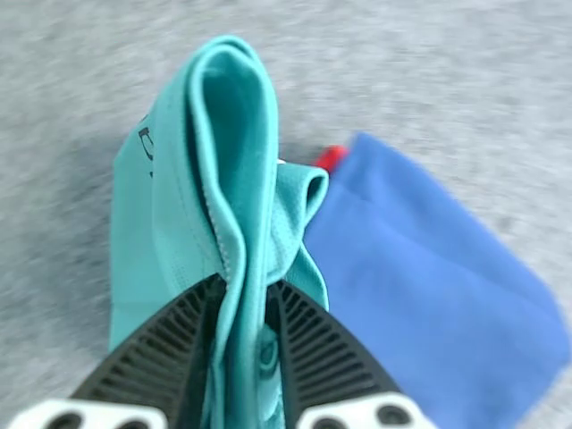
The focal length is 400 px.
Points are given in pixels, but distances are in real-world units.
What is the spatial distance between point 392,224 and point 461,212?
0.050 metres

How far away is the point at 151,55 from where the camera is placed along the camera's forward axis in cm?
26.1

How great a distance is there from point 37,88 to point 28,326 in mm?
143

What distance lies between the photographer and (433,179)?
0.279 meters

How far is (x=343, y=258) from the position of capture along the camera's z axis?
0.266 metres

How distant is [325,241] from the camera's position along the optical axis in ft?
0.872

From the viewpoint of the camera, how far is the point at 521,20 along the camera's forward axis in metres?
0.296

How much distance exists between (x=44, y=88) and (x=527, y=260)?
33.6cm

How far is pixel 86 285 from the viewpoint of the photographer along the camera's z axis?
24.3cm

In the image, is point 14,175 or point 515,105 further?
point 515,105

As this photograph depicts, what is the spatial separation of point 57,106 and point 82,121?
0.058 ft

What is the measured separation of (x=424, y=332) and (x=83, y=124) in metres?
0.256

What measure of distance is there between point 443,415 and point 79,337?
23.6cm

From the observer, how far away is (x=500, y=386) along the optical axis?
0.275 m

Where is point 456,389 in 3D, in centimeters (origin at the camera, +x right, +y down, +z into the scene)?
(11.7, 12.0, 27.2)

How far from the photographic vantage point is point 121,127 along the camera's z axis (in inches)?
10.01

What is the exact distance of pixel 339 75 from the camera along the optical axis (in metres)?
0.275

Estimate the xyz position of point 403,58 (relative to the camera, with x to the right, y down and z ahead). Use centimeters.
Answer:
(8.5, -10.5, 28.2)

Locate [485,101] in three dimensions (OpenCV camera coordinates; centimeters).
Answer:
(14.5, -7.6, 28.7)
